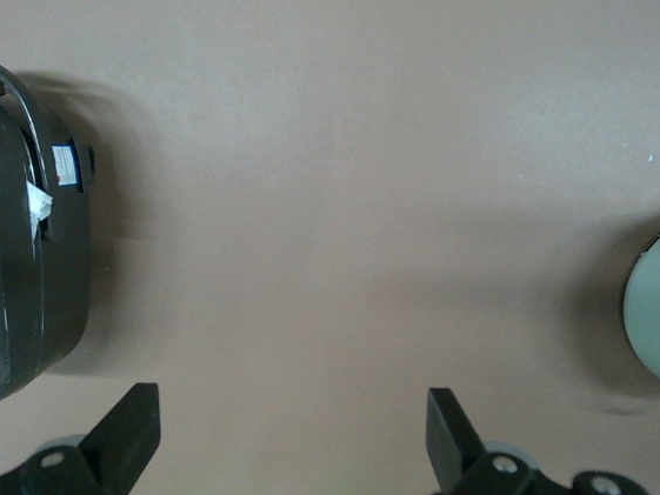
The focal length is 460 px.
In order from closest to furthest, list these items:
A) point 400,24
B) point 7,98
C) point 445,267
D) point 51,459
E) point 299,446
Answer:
point 51,459 → point 7,98 → point 400,24 → point 445,267 → point 299,446

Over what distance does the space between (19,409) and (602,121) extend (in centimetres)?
90.6

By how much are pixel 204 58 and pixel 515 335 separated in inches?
21.54

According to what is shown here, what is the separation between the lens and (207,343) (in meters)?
0.642

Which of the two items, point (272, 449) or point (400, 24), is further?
point (272, 449)

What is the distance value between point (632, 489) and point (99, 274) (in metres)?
0.656

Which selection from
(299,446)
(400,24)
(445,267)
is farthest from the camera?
(299,446)

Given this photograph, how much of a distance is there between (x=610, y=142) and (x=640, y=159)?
0.045 meters

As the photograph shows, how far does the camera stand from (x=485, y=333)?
0.623 metres

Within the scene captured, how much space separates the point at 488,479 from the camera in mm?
102

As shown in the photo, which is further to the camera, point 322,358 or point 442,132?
point 322,358

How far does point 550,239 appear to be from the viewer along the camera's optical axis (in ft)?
1.950

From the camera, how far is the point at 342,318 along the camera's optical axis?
0.626m

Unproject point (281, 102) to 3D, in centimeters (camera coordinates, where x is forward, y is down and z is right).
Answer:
(57.2, -18.3, -6.1)

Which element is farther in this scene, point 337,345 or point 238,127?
point 337,345

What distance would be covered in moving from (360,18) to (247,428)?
0.578 metres

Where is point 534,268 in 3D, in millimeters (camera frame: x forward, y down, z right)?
(603, 28, 269)

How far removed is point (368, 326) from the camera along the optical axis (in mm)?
627

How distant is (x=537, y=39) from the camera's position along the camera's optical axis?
546 millimetres

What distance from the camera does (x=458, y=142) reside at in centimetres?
57.4

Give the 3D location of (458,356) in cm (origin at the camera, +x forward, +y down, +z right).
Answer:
(63.1, 15.0, 17.6)

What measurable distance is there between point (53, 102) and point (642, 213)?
0.775 metres

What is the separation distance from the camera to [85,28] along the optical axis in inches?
22.09
